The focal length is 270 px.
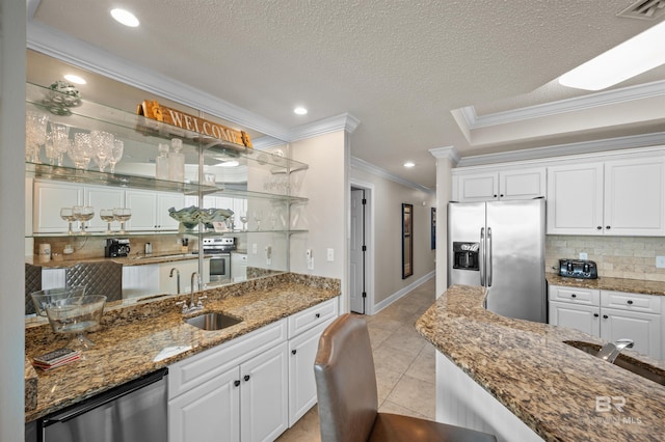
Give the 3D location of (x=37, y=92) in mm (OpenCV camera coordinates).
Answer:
(-1462, -637, 1324)

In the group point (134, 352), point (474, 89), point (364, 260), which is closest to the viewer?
point (134, 352)

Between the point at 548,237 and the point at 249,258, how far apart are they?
3.54 metres

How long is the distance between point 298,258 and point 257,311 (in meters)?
0.97

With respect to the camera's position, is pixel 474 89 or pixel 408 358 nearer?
pixel 474 89

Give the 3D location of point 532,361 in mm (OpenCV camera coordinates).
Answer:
(732, 515, 976)

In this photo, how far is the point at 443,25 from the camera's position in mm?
1326

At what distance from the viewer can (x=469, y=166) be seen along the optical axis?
12.3 ft

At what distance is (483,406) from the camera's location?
1123 mm

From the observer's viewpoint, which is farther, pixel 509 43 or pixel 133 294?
pixel 133 294

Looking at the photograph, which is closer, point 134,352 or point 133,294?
point 134,352

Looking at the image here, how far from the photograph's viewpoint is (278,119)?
2551 mm

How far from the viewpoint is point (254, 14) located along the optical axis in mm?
1264

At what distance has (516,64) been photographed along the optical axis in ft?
5.42

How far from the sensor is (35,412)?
86 centimetres

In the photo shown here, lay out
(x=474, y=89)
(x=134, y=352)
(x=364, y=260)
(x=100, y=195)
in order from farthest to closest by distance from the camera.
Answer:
1. (x=364, y=260)
2. (x=474, y=89)
3. (x=100, y=195)
4. (x=134, y=352)

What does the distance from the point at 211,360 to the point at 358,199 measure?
3.52 m

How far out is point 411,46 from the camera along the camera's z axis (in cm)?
148

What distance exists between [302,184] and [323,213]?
408 millimetres

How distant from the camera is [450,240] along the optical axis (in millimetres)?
3311

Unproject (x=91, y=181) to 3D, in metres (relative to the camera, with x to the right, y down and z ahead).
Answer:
(-1.36, -0.23, 1.51)

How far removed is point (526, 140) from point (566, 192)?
72cm

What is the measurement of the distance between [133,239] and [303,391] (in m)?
1.62
